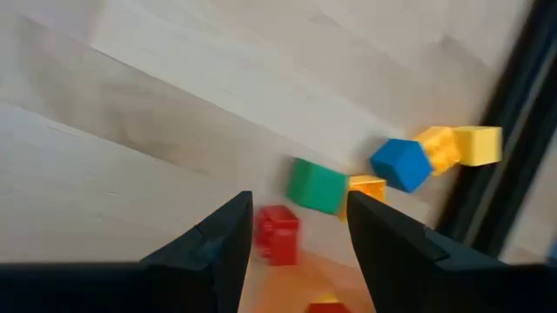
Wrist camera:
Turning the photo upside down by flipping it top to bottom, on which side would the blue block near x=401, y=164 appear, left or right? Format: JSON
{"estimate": "right"}
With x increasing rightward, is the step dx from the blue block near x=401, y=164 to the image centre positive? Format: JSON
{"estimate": "no"}
